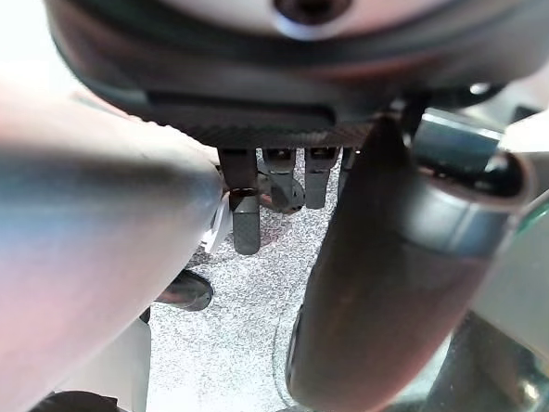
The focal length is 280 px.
Operator: does the camera sit more than 40 centimeters from the spot at x=235, y=320
Answer yes or no.
Robot: yes
Operator: does the camera sit more than 8.8 centimeters from the spot at x=381, y=367
Answer yes or no.
Robot: no
Operator: does the camera sit more than 8.5 centimeters from the spot at x=547, y=52
Answer yes or no.
Robot: no
Operator: does the camera sit more than 9.4 centimeters from the spot at x=462, y=142
Answer yes or no.
Robot: no
Operator: does the camera sit more than 30 centimeters from the spot at x=197, y=276
Answer yes or no.
Robot: yes
Operator: does the camera sit more than 10 centimeters from the spot at x=50, y=339
Answer yes or no.
Robot: no
